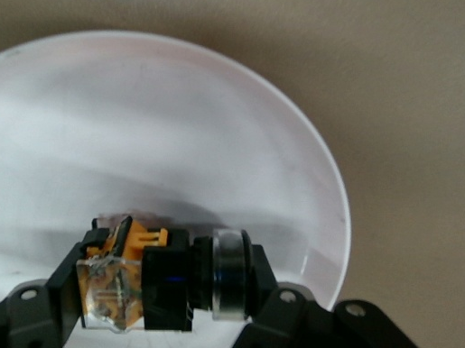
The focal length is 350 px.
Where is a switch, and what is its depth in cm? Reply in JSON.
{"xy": [124, 276], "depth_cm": 12.6}
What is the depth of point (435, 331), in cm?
17.9
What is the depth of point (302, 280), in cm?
15.4
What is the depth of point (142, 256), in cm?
12.9
